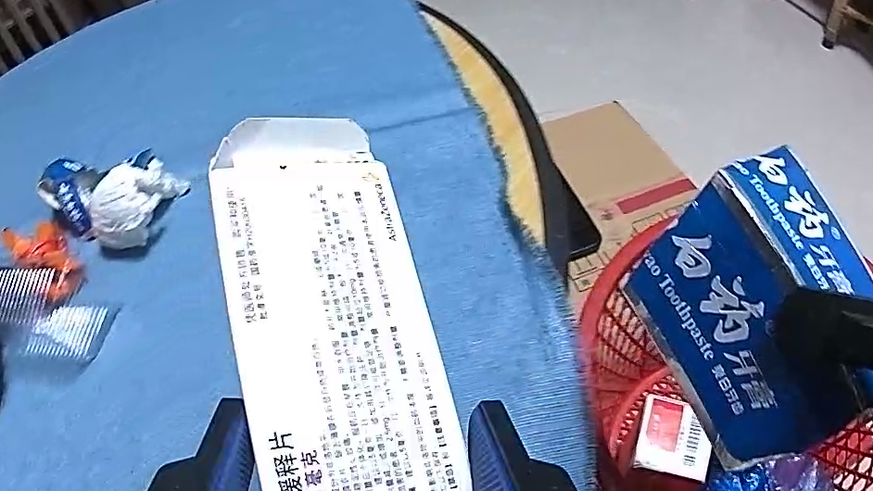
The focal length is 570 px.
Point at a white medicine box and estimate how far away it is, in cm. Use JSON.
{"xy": [344, 357], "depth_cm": 12.3}
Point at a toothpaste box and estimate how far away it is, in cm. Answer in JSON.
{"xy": [755, 319], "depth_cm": 14.2}
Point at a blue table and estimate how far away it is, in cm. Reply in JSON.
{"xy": [170, 95], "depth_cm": 47.5}
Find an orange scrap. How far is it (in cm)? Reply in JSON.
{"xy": [43, 244], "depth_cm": 34.9}
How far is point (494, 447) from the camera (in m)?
0.103
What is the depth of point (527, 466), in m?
0.095
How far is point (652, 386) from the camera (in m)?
0.378
